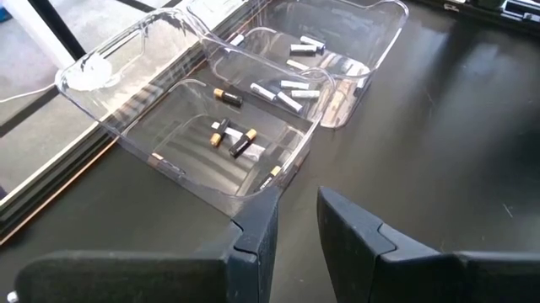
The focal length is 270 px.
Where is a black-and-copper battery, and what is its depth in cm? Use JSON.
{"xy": [242, 143], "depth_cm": 35.6}
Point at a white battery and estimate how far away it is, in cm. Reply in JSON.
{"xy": [295, 105], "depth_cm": 38.3}
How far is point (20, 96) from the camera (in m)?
1.513
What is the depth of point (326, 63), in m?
0.441
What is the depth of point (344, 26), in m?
0.445
